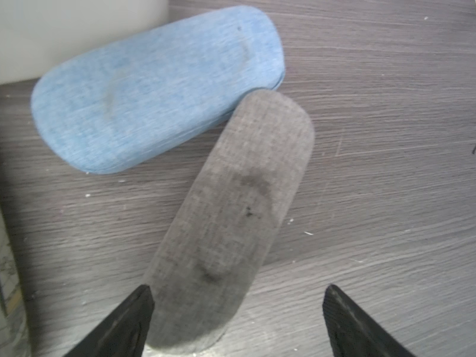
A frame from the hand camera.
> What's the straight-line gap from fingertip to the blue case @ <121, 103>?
11.1 centimetres
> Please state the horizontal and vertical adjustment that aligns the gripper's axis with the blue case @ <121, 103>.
6.6 centimetres left / 7.4 centimetres up
